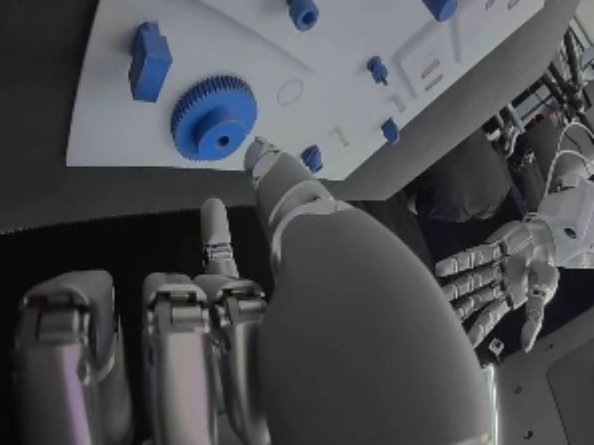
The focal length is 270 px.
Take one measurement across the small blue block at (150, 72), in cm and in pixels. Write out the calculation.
Physical size ≈ 3.0 cm
Opposite edges: (150, 23), (150, 101)
Apparent size = 101 - 23 = 78 px
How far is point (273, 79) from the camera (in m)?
0.167
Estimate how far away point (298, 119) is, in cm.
22.0
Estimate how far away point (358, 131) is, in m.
0.297
